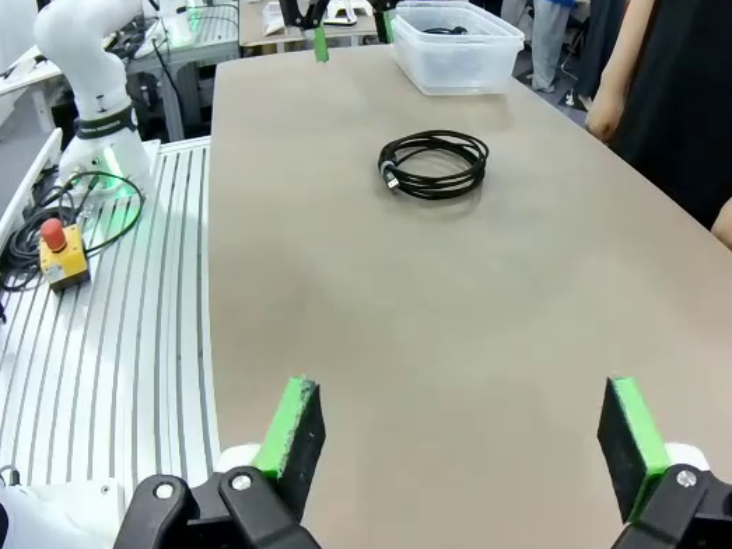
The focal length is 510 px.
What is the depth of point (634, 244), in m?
0.569
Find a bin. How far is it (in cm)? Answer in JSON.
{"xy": [458, 46], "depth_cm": 80.7}
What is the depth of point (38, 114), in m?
1.620
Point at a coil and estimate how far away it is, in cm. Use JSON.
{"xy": [434, 163], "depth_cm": 68.1}
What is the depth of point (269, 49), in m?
1.807
